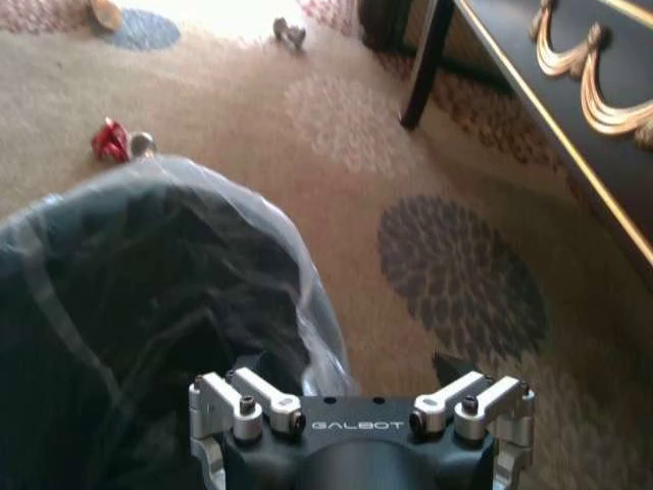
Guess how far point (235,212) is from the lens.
Its depth is about 232 mm.

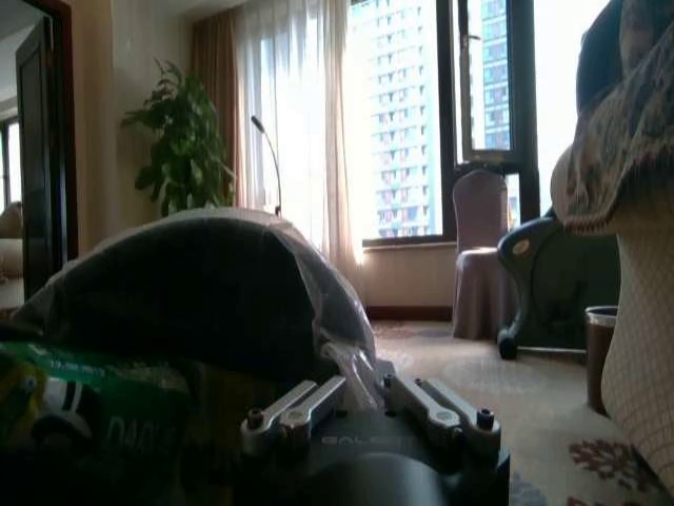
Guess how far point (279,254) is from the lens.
Its depth is about 228 mm.

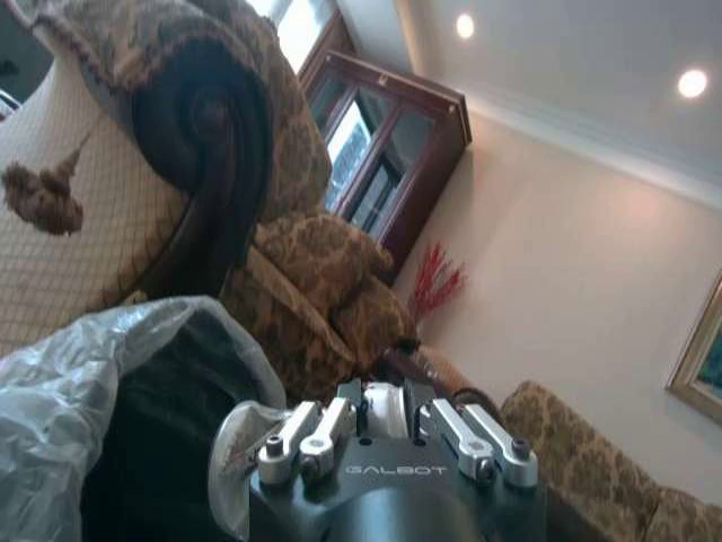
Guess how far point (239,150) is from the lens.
Its depth is about 690 mm.

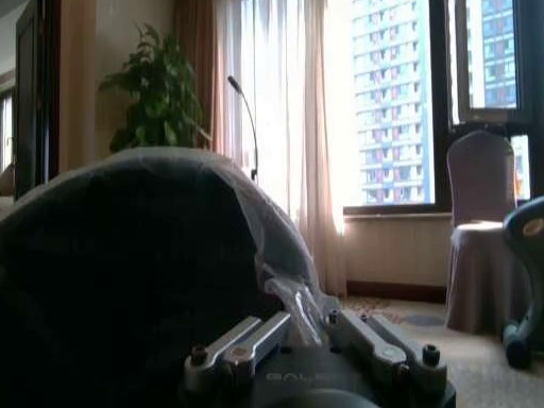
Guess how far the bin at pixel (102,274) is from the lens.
Its depth is about 222 mm.

